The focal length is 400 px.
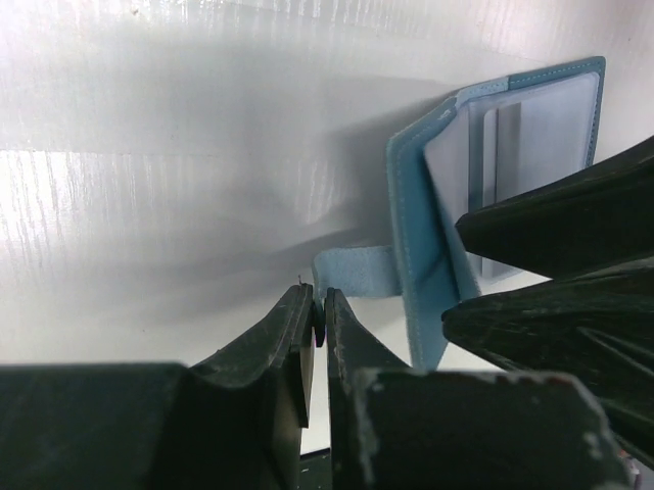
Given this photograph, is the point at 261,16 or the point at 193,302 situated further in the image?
the point at 193,302

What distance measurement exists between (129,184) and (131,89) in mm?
30

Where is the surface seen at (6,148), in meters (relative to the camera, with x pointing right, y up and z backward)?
(-0.095, 0.030, -0.116)

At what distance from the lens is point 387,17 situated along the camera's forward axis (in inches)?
5.59

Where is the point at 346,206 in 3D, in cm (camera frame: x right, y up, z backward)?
(0.7, 1.8, -16.9)

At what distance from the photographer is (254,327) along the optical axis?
0.328 ft

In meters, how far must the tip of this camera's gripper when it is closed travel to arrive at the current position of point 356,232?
0.039

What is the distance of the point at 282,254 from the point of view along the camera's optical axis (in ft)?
0.548

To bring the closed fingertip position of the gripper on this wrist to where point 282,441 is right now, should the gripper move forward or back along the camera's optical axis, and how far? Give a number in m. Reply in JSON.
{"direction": "back", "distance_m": 0.071}

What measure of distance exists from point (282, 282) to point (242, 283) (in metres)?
0.017

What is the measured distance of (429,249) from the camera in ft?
0.456

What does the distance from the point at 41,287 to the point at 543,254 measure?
185 mm

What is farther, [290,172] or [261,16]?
[290,172]

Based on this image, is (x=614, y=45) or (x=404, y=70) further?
(x=614, y=45)

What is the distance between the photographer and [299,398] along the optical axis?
11.1 centimetres

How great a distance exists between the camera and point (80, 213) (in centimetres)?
13.1

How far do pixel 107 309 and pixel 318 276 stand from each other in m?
0.080

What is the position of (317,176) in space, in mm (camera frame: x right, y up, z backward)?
(-6, 29, -158)

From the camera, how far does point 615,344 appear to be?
0.104 metres

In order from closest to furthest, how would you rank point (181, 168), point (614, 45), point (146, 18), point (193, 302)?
point (146, 18), point (181, 168), point (193, 302), point (614, 45)

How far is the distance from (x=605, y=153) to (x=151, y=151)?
228mm

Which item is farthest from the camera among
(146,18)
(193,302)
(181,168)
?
(193,302)

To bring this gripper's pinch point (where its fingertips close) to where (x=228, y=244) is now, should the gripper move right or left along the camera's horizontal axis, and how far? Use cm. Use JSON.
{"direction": "left", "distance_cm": 3.6}

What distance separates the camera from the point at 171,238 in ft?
0.480

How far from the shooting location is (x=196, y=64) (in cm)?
12.6

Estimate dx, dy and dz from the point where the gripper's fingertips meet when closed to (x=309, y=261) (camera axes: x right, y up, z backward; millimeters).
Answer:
(-5, 11, -24)
